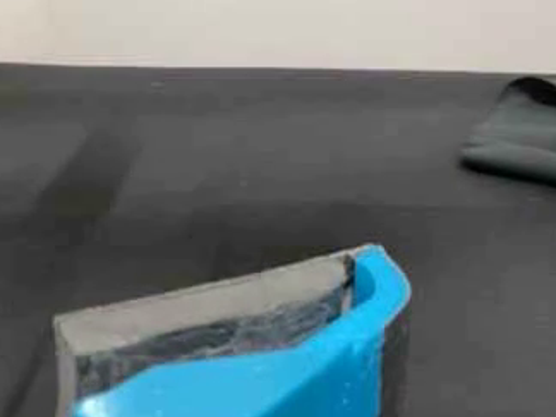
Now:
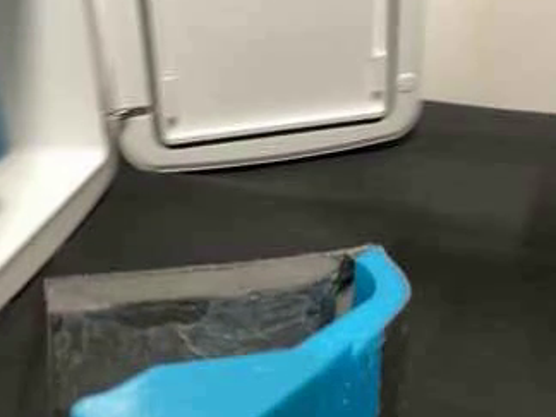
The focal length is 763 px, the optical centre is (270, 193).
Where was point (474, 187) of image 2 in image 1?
[14, 148]
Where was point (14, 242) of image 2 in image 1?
out of view
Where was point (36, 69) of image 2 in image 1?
out of view
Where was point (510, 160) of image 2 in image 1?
[66, 117]
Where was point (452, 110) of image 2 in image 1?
[28, 71]
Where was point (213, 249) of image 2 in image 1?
out of view
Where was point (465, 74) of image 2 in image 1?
[37, 32]
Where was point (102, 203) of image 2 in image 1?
out of view
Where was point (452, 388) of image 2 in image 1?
out of view
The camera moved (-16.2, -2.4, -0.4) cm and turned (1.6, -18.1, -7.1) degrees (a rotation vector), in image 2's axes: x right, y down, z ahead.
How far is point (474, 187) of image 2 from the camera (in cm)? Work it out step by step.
In image 1: (14, 148)
Lens distortion: small
Corrected for the turn = (14, 148) rotated by (-1.6, 18.1, 7.1) degrees = (269, 156)
Disparity in x = 269 - 474 = -205 px
Pixels from centre = 269 - 270 = -1 px
Depth = (focal length · move right - pixels from centre · move ahead) / disparity = (763 · (-16.2) - (-1) · (-0.4)) / (-205) = (-12360.6 - 0.4) / (-205) = -12361 / (-205) = 60.3 cm
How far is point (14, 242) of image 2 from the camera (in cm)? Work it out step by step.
In image 1: out of view, so can't triangulate
Depth ≈ 49.1 cm
